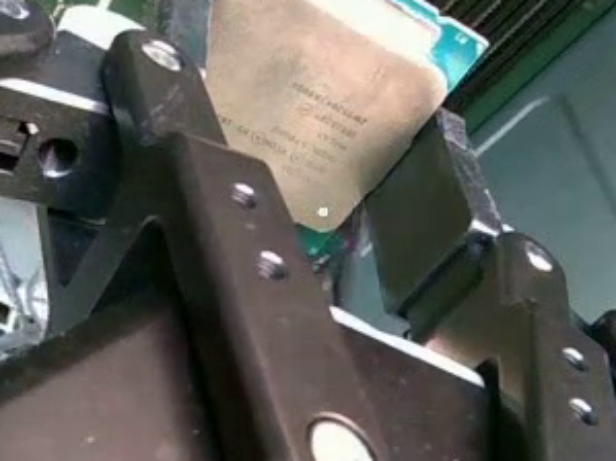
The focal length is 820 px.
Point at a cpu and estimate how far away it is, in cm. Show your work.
Position in the image: (328, 54)
Edges: (210, 17), (408, 141)
Apparent size = sqrt((408 - 210)**2 + (141 - 17)**2) = 234 px
Actual size ~ 4.6 cm
Depth = focal length * actual size / apparent size = 820 * 4.6 / 234 = 16.1 cm
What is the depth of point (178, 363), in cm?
8.0
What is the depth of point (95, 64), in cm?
12.3
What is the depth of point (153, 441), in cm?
7.2
